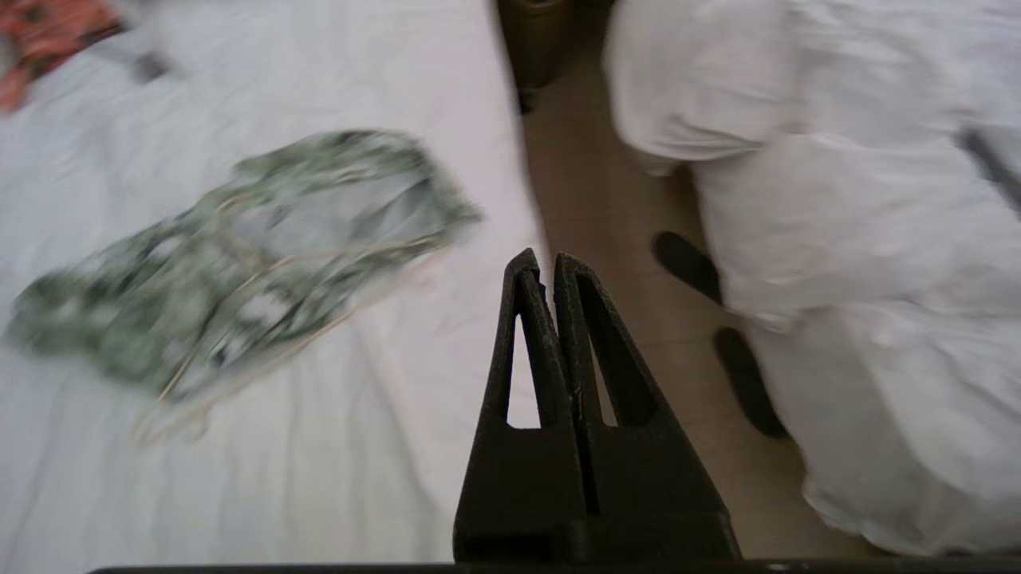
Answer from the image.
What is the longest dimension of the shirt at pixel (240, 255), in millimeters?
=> I make the shirt at pixel (240, 255) about 462mm.
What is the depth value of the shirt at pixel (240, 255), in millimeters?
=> Looks like 620mm.
